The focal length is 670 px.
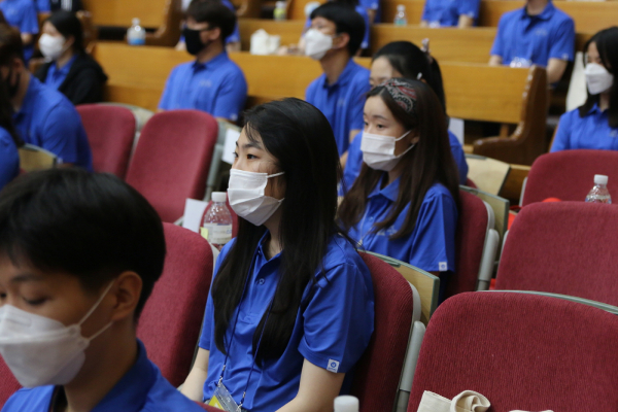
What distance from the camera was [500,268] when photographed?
196 centimetres

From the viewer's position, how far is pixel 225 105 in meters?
4.20

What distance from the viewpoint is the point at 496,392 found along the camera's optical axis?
1307 millimetres

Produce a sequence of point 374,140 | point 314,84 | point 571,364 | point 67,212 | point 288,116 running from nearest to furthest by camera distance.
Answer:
point 67,212 < point 571,364 < point 288,116 < point 374,140 < point 314,84

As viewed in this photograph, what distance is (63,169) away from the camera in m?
0.91

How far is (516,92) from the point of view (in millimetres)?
4027

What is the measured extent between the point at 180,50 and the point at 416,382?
4.36 m

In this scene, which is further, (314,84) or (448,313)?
(314,84)

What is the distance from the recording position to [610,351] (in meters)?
1.20

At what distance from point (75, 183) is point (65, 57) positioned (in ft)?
13.9

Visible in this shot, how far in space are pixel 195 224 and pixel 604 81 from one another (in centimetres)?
201

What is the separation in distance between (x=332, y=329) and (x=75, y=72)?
3877 millimetres

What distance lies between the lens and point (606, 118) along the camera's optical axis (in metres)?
3.17

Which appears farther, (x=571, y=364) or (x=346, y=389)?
(x=346, y=389)

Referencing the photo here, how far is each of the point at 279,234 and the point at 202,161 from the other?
1647mm

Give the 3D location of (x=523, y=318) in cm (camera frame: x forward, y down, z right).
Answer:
(131, 22, 42)

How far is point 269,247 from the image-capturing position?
159 centimetres

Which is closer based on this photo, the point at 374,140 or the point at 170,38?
the point at 374,140

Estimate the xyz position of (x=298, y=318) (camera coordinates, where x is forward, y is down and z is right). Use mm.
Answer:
(1432, 241, -23)

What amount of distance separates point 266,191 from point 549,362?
0.70 metres

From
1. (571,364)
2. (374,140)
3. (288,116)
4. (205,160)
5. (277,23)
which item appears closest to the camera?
(571,364)

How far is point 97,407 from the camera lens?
0.91m

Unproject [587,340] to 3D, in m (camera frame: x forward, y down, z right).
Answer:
(1.24, 0.25, 0.52)
